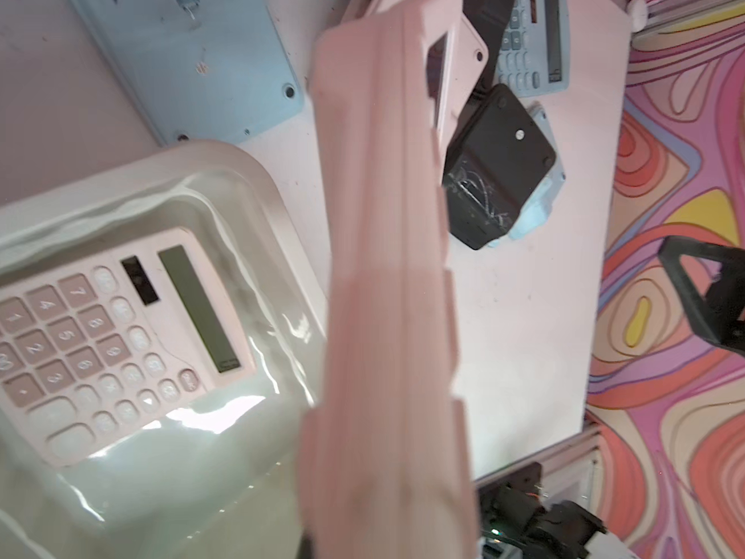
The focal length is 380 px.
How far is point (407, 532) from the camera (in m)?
0.053
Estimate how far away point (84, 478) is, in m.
0.283
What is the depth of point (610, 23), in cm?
62.3
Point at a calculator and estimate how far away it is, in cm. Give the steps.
Pixel: (97, 344)
Edge pixels: (63, 265), (144, 425)
Span in pixels = √((144 − 63)² + (425 − 265)²) = 179 px
Actual span ≈ 11.9 cm
Distance from the camera = focal length × actual span / span in pixels = 380 × 11.9 / 179 = 25.3 cm
